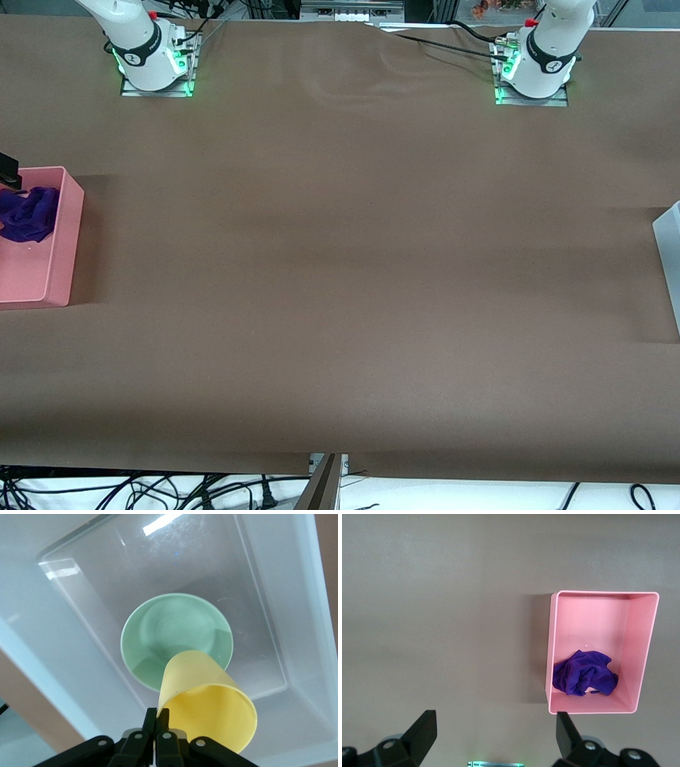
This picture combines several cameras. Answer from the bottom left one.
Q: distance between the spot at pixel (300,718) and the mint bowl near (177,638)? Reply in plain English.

The vector from the spot at pixel (300,718) to the mint bowl near (177,638) has a length of 198 mm.

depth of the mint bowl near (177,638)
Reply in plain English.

The distance from the camera to the mint bowl near (177,638) is 264 mm.

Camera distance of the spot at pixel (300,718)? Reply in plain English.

The spot at pixel (300,718) appears at a camera distance of 272 mm.

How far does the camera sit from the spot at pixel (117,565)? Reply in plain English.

The range from the camera to the spot at pixel (117,565) is 231 mm.

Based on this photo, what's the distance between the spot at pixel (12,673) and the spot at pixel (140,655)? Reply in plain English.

A straight line from the spot at pixel (12,673) to the spot at pixel (140,655) would be 206 mm long.

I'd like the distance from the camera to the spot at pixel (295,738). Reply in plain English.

The estimated depth of the spot at pixel (295,738) from the camera is 254 mm.

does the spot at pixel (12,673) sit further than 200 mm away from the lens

Yes

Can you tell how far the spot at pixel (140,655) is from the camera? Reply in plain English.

The spot at pixel (140,655) sits 260 mm from the camera.

